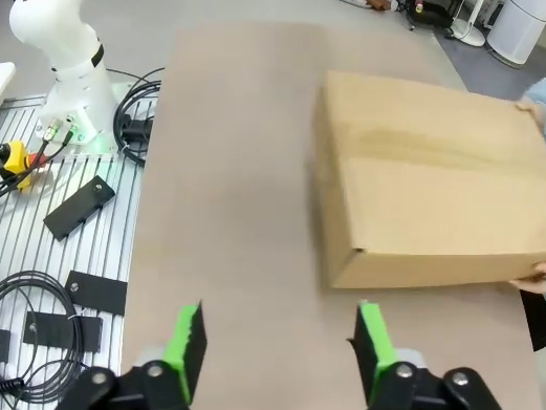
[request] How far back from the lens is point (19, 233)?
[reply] About 63.9 cm.
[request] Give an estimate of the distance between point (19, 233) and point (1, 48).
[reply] About 250.9 cm.
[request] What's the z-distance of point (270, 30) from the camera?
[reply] About 79.8 cm.
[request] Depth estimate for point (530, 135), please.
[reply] About 47.3 cm.
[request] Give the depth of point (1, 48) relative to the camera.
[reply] About 214.8 cm.
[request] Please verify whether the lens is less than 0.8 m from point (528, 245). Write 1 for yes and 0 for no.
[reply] 1
